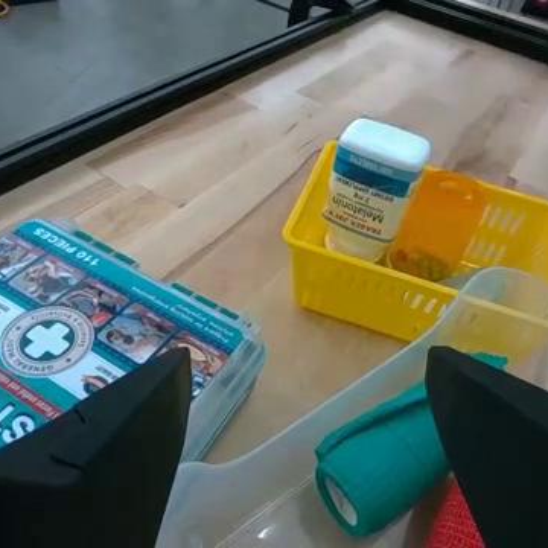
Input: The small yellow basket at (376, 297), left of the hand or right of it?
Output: right
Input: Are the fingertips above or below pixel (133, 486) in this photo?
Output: above
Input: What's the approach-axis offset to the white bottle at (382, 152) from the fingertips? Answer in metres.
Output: about 0.174 m
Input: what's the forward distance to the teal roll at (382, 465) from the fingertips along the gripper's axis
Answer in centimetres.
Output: about 6.4 cm
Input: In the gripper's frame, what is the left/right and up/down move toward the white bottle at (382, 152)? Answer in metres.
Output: 0.051 m right, 0.029 m up
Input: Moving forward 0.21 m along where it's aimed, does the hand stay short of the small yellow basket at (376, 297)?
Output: no
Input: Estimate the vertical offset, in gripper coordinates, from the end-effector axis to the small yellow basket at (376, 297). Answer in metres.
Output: 0.043 m down
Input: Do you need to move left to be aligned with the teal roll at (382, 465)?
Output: no
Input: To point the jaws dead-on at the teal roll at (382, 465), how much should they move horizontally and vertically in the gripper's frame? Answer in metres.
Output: 0.036 m right, 0.083 m down
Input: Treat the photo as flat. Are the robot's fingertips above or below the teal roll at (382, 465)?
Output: above
